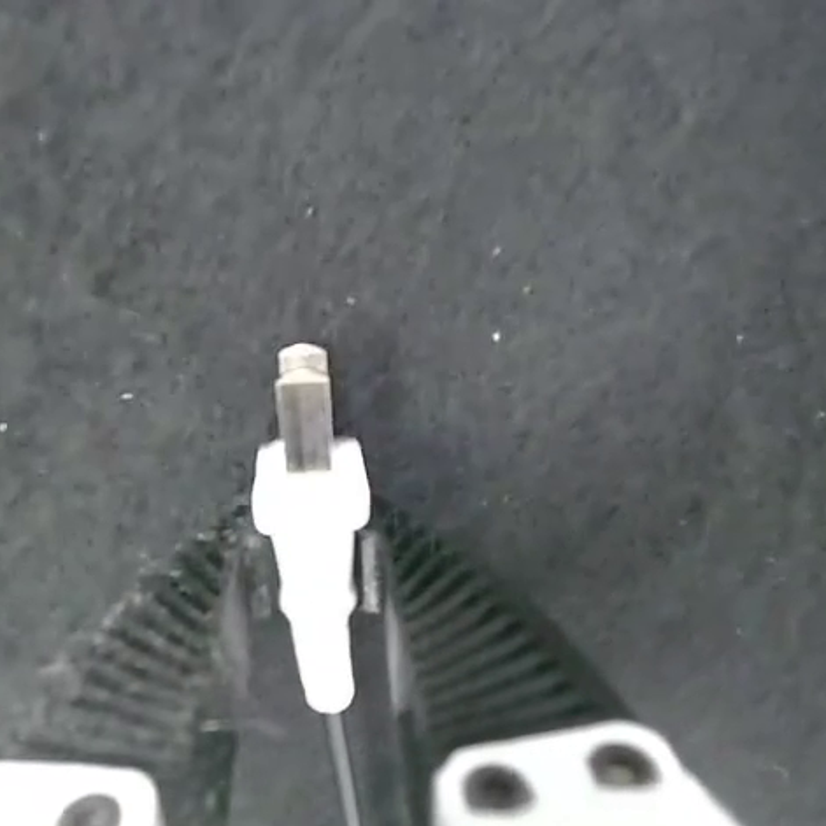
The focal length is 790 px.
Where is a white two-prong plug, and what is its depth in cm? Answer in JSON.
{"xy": [306, 509], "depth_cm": 11.1}
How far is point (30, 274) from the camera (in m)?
0.105
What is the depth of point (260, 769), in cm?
13.2
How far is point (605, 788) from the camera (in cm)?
7.6
